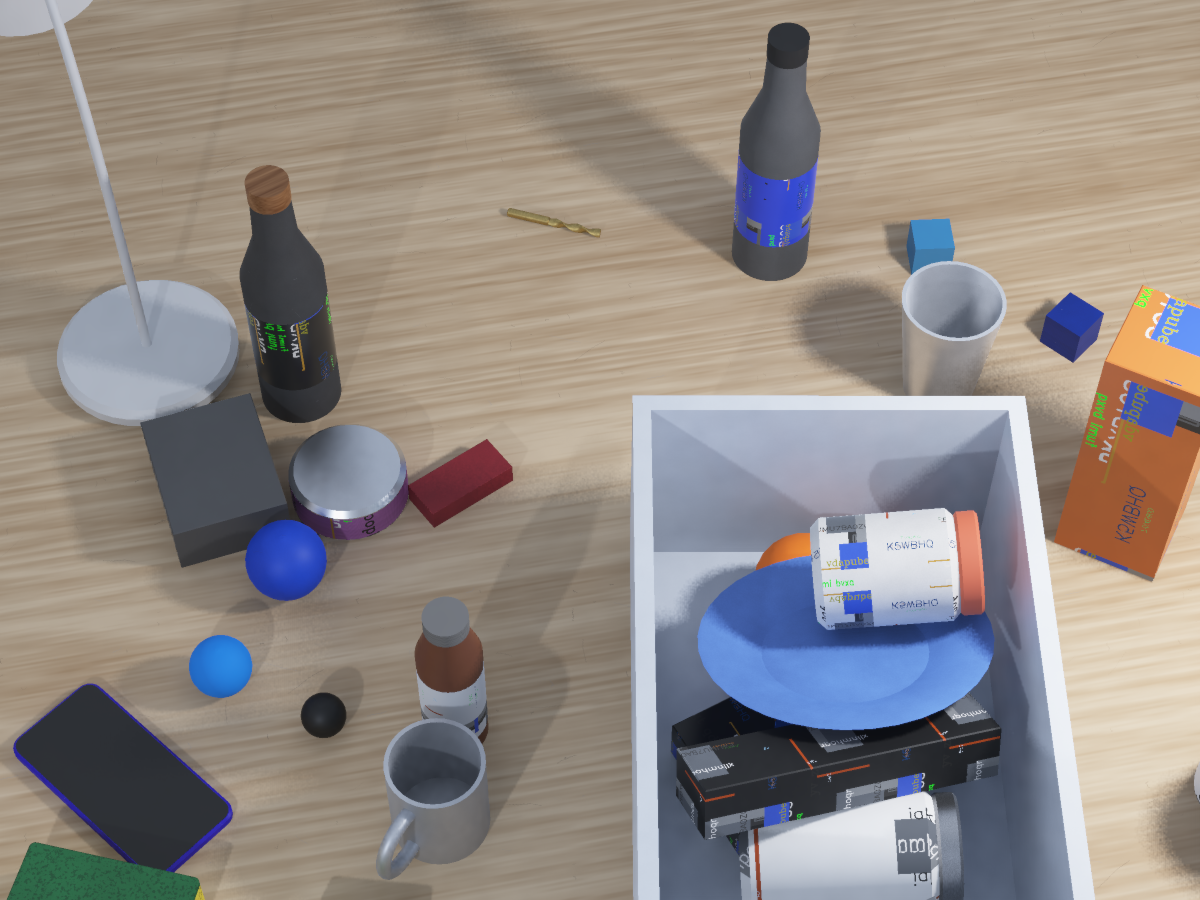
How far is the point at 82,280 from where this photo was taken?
181.6 cm

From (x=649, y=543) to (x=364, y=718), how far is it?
0.847 feet

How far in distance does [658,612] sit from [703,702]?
0.08m

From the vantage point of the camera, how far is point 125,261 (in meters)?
1.68

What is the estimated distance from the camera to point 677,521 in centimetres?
162.9

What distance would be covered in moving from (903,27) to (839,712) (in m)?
0.78

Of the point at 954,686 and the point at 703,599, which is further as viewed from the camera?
the point at 703,599

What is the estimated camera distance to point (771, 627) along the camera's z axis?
4.966 ft

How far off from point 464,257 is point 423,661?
1.478ft

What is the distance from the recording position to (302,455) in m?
1.67

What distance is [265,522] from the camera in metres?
1.65

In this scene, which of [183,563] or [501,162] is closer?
[183,563]

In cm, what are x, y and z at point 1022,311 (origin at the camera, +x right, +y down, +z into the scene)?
(32.9, -10.8, 179.8)

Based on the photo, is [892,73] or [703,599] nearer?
[703,599]

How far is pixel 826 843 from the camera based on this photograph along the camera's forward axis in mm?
1401

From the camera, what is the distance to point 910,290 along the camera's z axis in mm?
1691

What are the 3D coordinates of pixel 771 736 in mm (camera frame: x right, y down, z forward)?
(105, 175, 1416)

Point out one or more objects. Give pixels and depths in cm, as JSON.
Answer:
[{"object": "block", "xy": [460, 483], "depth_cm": 167.7}, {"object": "bottle", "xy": [451, 667], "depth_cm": 147.8}]
